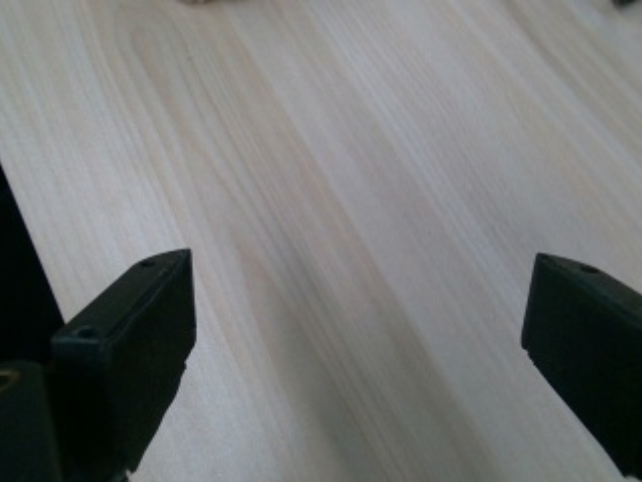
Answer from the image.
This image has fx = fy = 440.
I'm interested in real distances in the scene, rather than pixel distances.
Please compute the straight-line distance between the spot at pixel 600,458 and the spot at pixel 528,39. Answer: The real-world distance between the spot at pixel 600,458 and the spot at pixel 528,39 is approximately 15 centimeters.
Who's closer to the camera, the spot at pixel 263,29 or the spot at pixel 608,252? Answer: The spot at pixel 263,29 and the spot at pixel 608,252 differ in depth, and the closer of them is the spot at pixel 608,252.
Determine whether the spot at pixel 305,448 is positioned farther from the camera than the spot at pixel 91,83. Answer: no
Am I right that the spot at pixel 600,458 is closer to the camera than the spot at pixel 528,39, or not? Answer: yes
